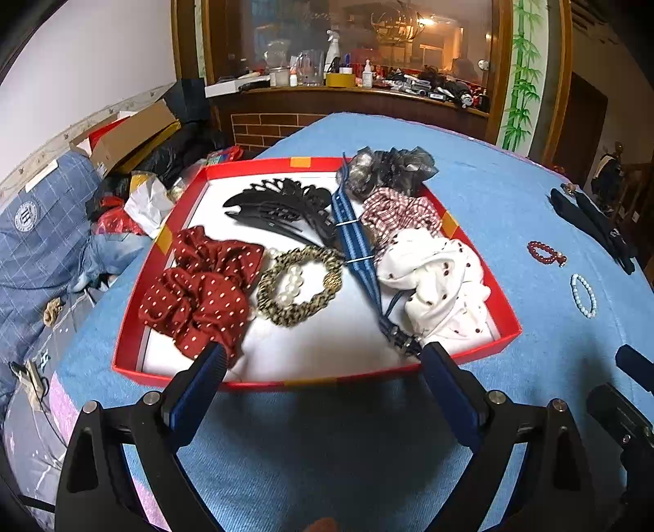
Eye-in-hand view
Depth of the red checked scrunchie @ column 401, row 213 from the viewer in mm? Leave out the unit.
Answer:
208
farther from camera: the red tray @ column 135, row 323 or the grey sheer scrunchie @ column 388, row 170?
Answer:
grey sheer scrunchie
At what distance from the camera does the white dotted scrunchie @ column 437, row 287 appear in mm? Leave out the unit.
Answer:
131
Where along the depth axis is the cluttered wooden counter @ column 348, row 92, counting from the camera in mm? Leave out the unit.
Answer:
705
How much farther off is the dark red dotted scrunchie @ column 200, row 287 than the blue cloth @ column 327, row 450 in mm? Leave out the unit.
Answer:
38
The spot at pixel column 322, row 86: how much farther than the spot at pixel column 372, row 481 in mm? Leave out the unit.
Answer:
614
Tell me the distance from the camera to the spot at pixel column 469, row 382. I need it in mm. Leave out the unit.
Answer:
75
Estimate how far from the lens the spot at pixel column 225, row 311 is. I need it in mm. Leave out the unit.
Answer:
141
